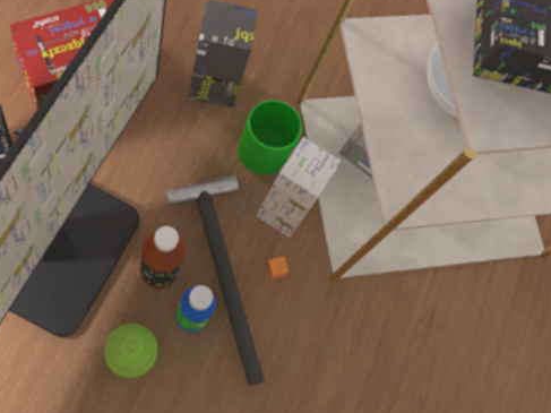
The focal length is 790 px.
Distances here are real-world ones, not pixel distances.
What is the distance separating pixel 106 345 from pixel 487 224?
632mm

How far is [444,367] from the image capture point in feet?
3.957

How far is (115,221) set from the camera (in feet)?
3.837

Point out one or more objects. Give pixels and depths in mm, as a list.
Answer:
- block (276, 267): 1180 mm
- bottle (162, 258): 1032 mm

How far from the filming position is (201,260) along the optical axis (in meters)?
1.186

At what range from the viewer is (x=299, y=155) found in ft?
3.500

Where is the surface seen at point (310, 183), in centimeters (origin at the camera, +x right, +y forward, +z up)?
(4.7, 105.7, 3.0)

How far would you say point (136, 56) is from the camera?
3.231ft

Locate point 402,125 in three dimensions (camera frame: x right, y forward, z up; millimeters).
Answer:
(165, 1034, 107)

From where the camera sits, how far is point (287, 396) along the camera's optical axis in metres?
1.146

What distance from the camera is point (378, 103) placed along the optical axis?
1.038 meters

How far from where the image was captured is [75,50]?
1151mm

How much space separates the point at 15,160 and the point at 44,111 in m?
0.055
